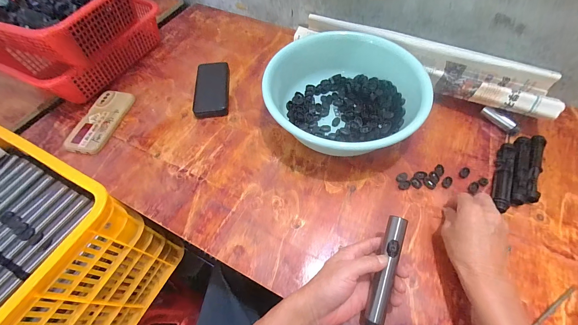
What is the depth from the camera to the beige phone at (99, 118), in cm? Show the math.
Edges: (123, 92), (77, 152)
Real size across the view ≈ 16.7 cm
Apparent size = √((123 − 77)² + (152 − 92)²) = 76 px
Focal length ≈ 260 px
Depth = focal length × real size / apparent size = 260 × 16.7 / 76 = 57.1 cm
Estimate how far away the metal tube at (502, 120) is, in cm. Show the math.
Edges: (483, 107), (518, 132)
Real size across the view ≈ 8.7 cm
Apparent size = √((518 − 483)² + (132 − 107)²) = 43 px
Depth = focal length × real size / apparent size = 260 × 8.7 / 43 = 52.6 cm
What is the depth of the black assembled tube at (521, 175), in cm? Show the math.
Edges: (522, 136), (518, 205)
Real size across the view ≈ 12.5 cm
Apparent size = √((522 − 518)² + (205 − 136)²) = 69 px
Depth = focal length × real size / apparent size = 260 × 12.5 / 69 = 47.1 cm
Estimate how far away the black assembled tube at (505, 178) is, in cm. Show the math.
Edges: (506, 143), (500, 212)
Real size across the view ≈ 12.4 cm
Apparent size = √((506 − 500)² + (212 − 143)²) = 69 px
Depth = focal length × real size / apparent size = 260 × 12.4 / 69 = 46.7 cm
